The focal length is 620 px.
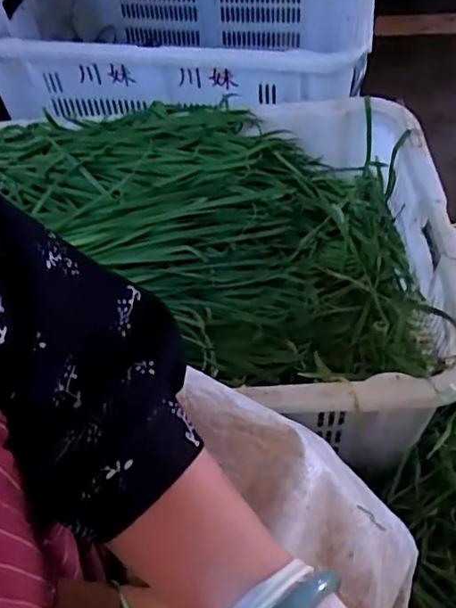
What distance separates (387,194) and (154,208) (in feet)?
1.144

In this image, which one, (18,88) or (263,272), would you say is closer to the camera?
(263,272)

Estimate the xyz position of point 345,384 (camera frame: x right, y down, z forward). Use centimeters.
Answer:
(11.2, 7.7, 57.7)

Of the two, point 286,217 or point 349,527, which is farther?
point 286,217

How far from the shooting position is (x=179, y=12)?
1352mm

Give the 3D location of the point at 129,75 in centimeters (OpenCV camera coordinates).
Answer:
(-15.8, -36.9, 101.5)

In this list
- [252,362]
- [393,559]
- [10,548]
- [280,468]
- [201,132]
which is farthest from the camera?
[201,132]

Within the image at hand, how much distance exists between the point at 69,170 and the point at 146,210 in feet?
0.405

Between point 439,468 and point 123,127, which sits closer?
point 439,468

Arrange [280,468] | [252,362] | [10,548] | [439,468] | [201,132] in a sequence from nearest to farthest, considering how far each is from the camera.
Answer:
[10,548] → [280,468] → [252,362] → [439,468] → [201,132]

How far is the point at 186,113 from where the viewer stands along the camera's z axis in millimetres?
844

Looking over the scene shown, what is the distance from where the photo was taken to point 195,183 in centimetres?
79.8

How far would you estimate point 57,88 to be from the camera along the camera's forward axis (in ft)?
3.485

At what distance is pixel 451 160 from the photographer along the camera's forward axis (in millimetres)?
1363

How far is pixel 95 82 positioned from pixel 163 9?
0.417 m

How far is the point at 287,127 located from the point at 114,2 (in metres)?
0.721

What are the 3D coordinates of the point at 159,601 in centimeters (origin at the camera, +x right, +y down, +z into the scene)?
(-3.8, 16.6, 33.7)

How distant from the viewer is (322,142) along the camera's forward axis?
88.9 cm

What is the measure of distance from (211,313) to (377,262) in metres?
0.257

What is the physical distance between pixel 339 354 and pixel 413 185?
0.869 ft

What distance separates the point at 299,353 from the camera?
686mm

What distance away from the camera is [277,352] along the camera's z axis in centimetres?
67.1

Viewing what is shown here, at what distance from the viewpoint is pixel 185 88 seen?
1013mm
